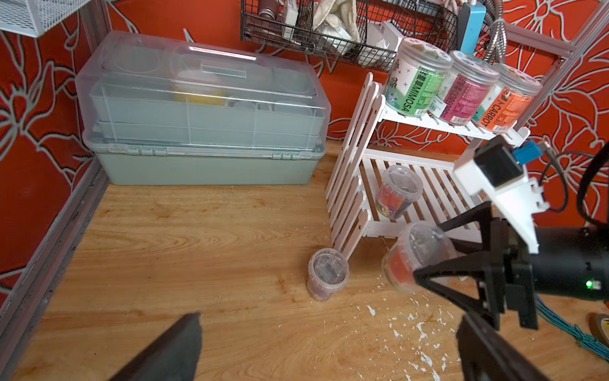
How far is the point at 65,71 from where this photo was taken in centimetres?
50.4

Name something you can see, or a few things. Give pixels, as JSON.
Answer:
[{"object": "small clear plastic seed container", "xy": [414, 252]}]

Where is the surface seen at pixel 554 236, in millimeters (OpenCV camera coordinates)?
(218, 37, 215)

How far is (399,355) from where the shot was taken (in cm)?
44.3

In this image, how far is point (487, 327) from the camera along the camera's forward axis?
8.0 cm

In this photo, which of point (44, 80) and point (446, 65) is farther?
point (44, 80)

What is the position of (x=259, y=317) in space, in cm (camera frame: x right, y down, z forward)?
(-6.9, 18.8, 44.5)

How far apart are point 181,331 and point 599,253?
0.963 feet

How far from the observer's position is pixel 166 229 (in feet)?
1.680

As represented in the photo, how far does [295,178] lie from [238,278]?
24.1cm

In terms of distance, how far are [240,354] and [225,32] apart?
0.597m

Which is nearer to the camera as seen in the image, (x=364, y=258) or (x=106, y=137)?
(x=106, y=137)

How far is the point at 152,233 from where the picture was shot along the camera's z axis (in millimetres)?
503

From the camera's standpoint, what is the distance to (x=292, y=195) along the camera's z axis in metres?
0.626

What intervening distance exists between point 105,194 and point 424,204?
1.993ft

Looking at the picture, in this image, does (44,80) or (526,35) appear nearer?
(44,80)

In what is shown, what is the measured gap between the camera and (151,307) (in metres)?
0.427

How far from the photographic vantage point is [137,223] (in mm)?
509
